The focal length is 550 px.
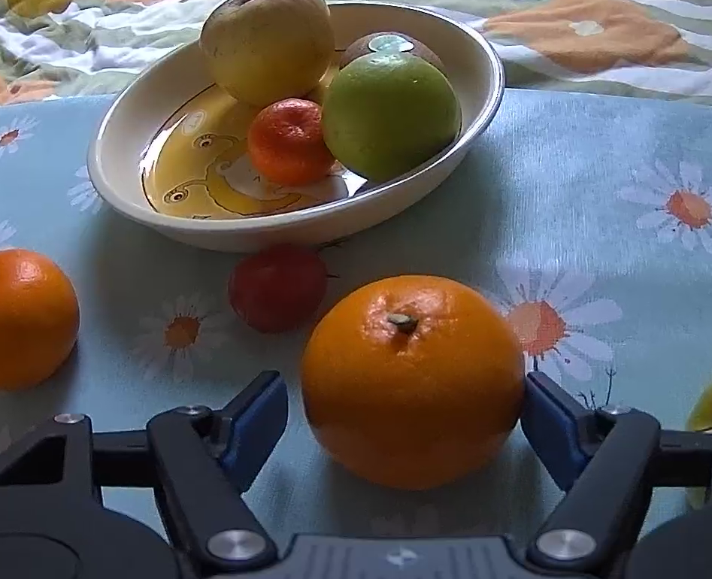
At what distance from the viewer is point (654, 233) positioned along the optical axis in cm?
20.6

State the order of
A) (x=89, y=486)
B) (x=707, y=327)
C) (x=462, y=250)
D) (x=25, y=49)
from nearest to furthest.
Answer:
(x=89, y=486) < (x=707, y=327) < (x=462, y=250) < (x=25, y=49)

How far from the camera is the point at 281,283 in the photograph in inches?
7.59

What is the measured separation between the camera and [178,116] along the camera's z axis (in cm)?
29.9

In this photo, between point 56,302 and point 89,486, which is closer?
point 89,486

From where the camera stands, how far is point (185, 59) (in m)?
0.30

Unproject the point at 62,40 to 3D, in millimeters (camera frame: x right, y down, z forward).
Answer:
(-606, -485, 942)

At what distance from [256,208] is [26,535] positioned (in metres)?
0.20

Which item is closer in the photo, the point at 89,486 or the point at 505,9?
the point at 89,486

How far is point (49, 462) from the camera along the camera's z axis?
0.270 feet

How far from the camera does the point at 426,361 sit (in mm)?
118

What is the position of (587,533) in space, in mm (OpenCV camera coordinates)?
(27, 30, 60)

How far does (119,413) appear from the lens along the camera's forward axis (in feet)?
0.62

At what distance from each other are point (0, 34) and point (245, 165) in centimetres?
107.6

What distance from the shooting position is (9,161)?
0.32 m

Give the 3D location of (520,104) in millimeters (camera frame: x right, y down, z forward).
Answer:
(86, -97, 274)

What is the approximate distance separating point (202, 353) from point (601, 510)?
164mm

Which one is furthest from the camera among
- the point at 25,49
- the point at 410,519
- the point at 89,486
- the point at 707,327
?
the point at 25,49

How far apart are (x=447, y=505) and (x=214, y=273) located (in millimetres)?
131

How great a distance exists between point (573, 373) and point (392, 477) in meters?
0.08

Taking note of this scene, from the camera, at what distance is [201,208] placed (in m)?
0.24

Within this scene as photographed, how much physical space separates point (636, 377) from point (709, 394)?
0.130 feet
